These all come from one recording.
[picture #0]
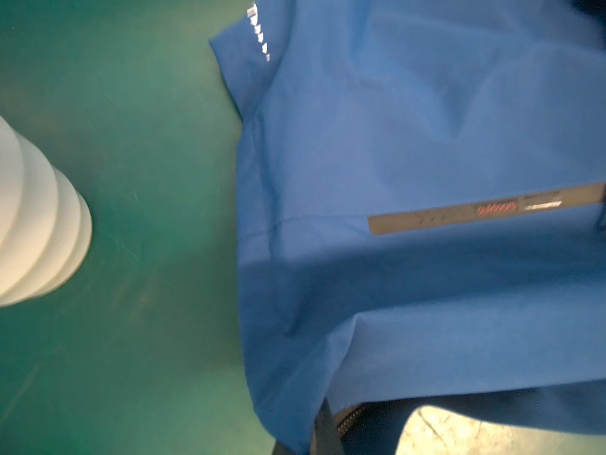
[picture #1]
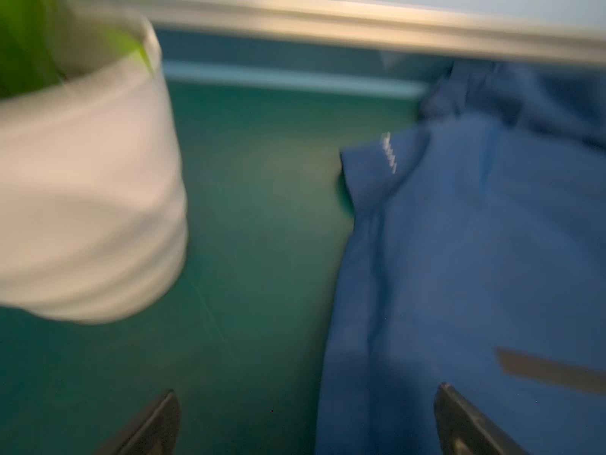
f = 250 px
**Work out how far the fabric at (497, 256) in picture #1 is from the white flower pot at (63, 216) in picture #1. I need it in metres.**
0.214 m

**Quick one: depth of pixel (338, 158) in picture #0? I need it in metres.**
0.177 m

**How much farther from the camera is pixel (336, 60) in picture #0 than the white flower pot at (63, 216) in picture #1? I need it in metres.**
0.106 m

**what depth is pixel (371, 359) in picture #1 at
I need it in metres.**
0.122 m

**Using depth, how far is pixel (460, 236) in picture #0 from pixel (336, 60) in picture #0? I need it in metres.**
0.142 m

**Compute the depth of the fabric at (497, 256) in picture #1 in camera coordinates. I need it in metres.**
0.158 m

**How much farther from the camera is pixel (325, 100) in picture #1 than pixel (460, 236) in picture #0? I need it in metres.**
0.149 m

